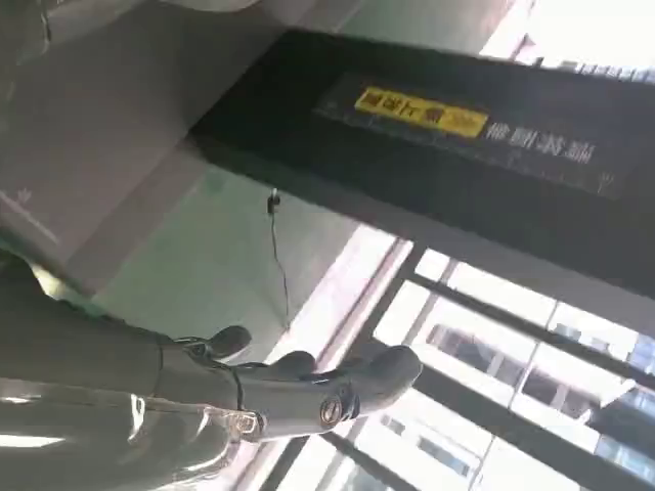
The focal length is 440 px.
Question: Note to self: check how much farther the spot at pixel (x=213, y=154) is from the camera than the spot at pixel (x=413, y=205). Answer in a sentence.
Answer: Along the optical axis, the spot at pixel (x=213, y=154) lies beyond the spot at pixel (x=413, y=205) by 9.2 centimetres.

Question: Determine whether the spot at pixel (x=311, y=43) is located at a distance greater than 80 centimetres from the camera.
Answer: no

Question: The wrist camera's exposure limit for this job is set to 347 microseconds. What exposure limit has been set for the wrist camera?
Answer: The exposure limit is set to 347 microseconds.

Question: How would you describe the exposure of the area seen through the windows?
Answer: Very bright and overexposed.

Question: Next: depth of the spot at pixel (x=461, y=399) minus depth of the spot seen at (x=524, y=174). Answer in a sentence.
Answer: From the camera, the spot at pixel (x=461, y=399) is more distant than the spot seen at (x=524, y=174) by 248.6 centimetres.

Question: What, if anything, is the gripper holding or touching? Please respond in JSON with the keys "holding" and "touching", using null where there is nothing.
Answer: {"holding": null, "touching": null}

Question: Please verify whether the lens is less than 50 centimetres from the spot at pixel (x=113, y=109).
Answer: yes

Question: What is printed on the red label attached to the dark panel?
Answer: The label is yellow, not red.

